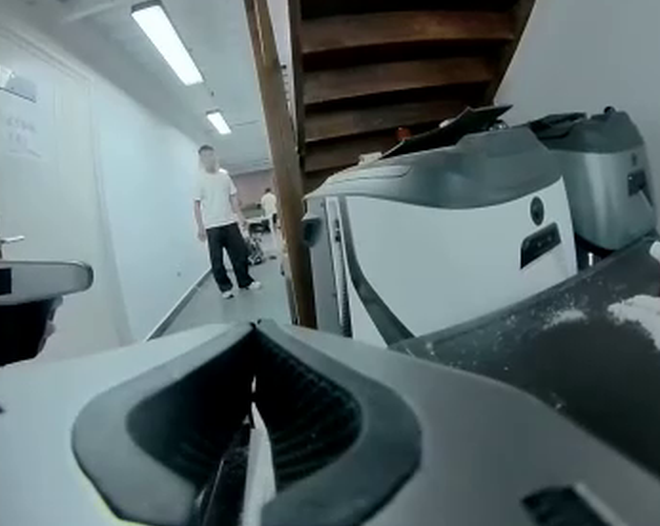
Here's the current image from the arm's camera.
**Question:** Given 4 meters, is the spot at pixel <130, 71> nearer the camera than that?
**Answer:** Yes

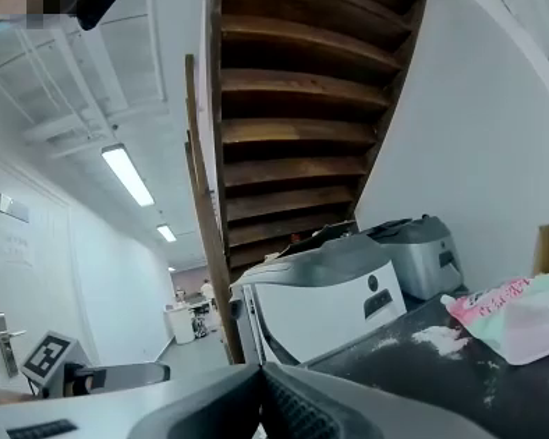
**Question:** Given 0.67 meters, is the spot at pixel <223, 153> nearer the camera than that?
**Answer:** No

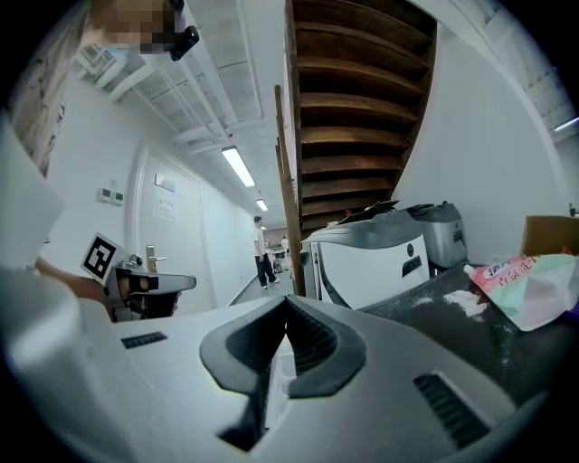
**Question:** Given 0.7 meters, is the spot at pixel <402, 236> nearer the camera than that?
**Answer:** Yes

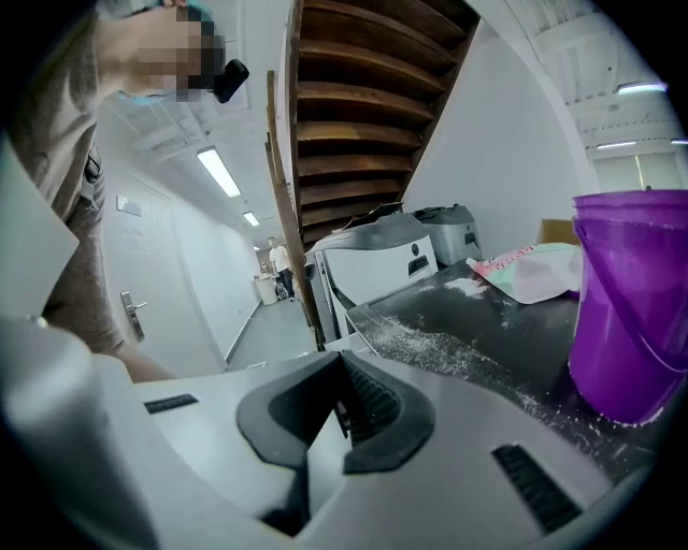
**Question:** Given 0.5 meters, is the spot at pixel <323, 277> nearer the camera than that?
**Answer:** No

